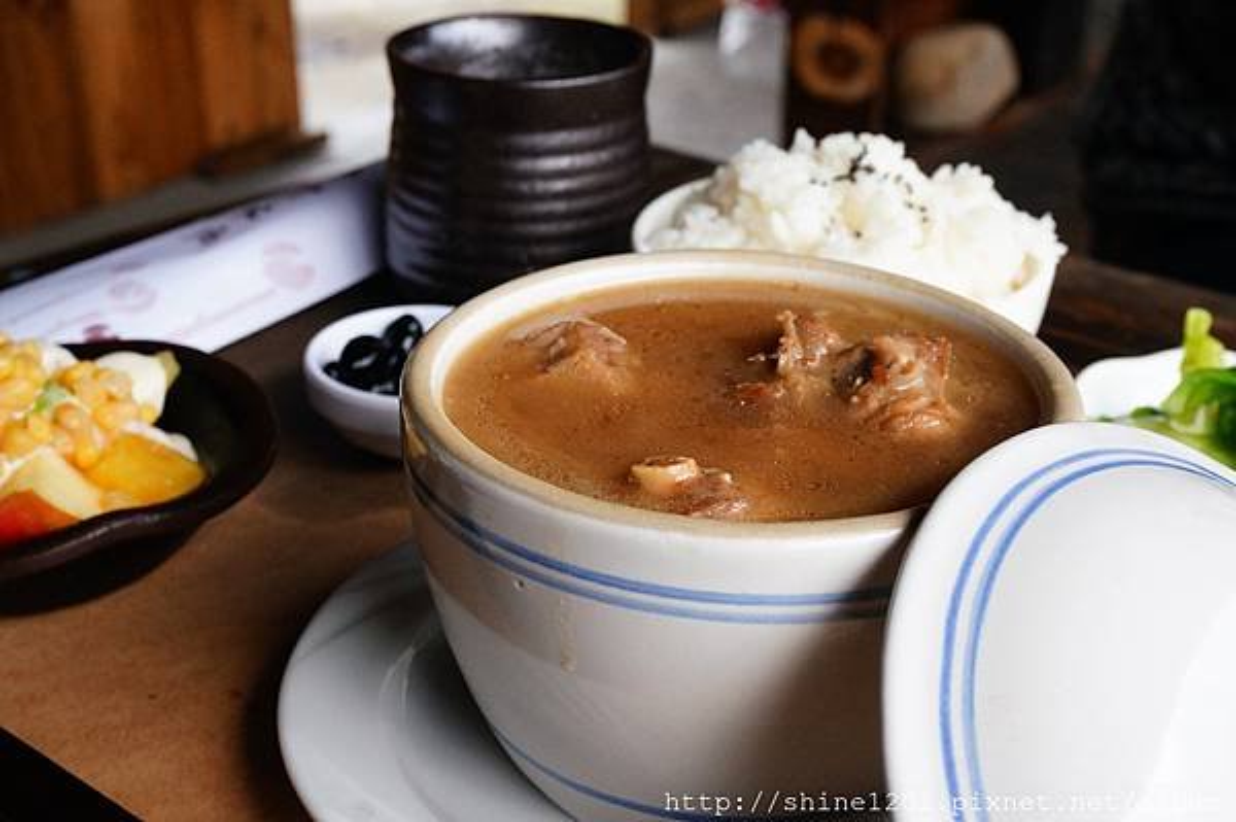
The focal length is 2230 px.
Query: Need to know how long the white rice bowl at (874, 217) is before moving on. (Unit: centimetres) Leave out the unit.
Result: 11.6
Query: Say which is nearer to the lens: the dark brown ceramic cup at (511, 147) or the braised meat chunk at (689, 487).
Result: braised meat chunk
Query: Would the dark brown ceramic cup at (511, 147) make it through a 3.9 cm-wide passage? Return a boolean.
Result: false
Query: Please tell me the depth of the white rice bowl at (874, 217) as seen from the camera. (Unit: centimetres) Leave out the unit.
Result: 60.7
